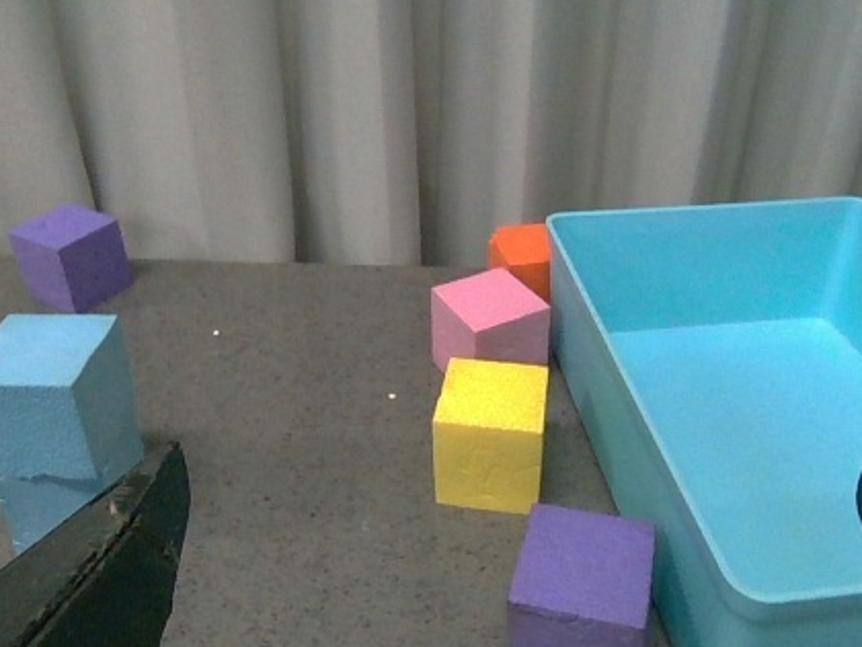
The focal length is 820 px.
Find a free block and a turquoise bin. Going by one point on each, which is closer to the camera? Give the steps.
Free block: at (577, 598), depth ≈ 34.1 cm
Turquoise bin: at (741, 344), depth ≈ 61.2 cm
Depths: 34.1 < 61.2
Closer to the camera: free block
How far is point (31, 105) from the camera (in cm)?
65.5
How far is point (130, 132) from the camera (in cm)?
69.6
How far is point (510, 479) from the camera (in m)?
0.45
